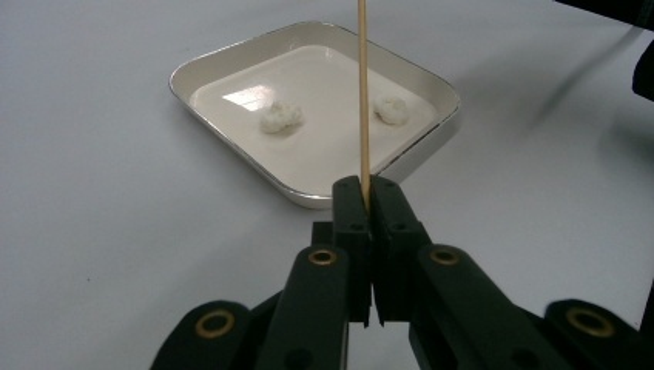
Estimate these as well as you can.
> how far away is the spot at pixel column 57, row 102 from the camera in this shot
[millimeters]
213 mm
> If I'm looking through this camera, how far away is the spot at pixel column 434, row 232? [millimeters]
175 mm
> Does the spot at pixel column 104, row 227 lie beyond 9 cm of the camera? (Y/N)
Y
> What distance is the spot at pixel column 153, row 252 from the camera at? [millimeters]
152 mm
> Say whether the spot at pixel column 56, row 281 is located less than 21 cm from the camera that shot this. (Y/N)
Y
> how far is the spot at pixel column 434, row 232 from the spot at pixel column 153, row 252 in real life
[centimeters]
13.7 cm
